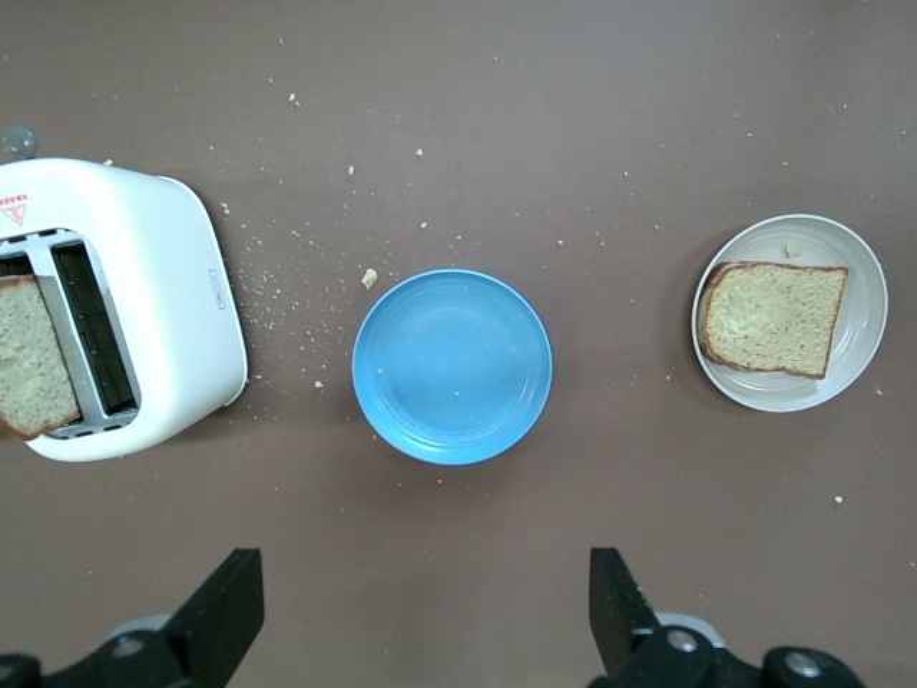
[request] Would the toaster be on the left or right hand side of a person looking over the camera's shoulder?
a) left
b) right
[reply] a) left
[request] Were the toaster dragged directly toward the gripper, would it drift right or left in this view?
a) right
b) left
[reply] a) right
